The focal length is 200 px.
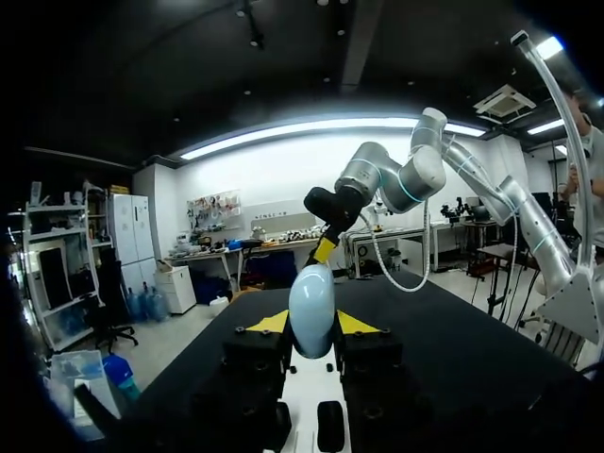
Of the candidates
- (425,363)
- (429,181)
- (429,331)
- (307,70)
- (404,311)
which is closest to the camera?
(425,363)

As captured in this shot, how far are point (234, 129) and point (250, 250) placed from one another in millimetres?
1965

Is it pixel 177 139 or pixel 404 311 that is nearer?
pixel 404 311

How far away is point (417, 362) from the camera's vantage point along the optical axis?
25.0 cm

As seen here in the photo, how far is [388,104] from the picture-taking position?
2.57m

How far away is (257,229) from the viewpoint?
3103mm

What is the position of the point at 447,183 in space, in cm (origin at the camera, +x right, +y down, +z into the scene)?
(241.7, -99.4, 298.4)

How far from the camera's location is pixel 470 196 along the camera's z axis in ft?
9.73

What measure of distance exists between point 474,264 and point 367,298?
2698mm

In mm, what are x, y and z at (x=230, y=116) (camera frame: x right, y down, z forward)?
(-1422, -2020, 2654)

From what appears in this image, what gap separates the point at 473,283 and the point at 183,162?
17.262 ft

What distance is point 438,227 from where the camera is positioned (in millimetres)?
2587

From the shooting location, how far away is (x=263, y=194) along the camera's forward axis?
3.17 metres

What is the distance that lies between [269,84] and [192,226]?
110.84 inches

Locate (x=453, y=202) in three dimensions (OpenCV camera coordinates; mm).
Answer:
(2518, -647, 2986)

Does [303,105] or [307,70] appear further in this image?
[303,105]

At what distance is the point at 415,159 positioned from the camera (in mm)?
375

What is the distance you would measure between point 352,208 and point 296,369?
31.5cm

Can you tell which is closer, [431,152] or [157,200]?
[431,152]

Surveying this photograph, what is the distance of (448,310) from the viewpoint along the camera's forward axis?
0.38m

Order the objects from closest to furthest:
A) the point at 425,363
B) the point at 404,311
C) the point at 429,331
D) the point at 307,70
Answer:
the point at 425,363 → the point at 429,331 → the point at 404,311 → the point at 307,70

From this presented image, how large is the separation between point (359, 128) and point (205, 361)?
3657mm

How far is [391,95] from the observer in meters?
2.54
